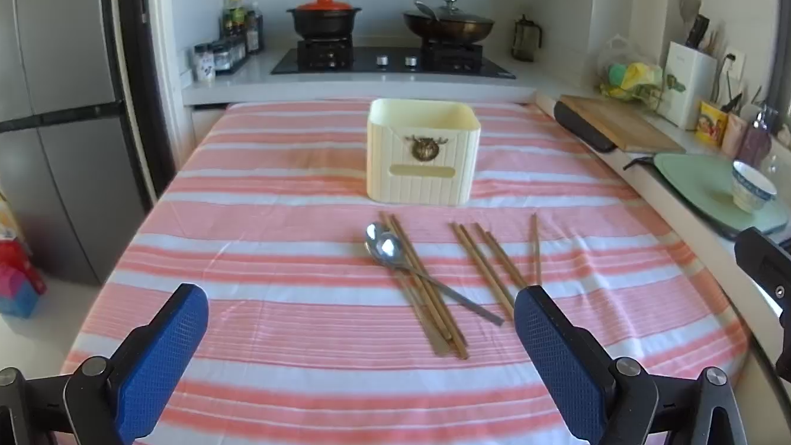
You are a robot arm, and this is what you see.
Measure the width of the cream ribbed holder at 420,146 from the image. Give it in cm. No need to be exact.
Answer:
16 centimeters
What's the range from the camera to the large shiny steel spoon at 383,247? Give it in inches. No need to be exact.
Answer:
17 inches
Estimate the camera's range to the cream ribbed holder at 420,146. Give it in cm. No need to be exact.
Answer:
50 centimeters
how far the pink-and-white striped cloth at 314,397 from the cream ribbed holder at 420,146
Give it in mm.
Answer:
346 millimeters
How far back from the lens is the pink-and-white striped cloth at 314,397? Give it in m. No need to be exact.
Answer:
0.28 meters
